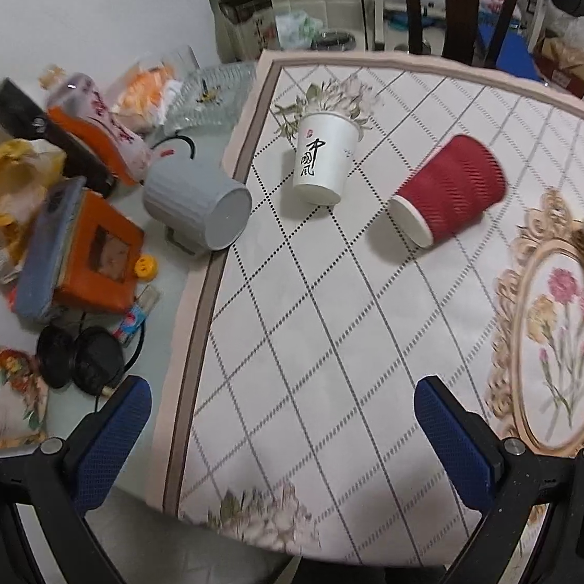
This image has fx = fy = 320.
[request] Suppose the white cup at column 329, row 138 gets carried past the red cup at column 462, row 180 to its far side. Would it go right or left across the image?
[reply] right
[request] Is a leftward sweep from the image centre the one that risks meeting the grey cup at column 192, row 197?
[reply] yes
[request] From the camera's view, the red cup at column 462, row 180 is on which side of the white cup at column 329, row 138: right or left?
[reply] right
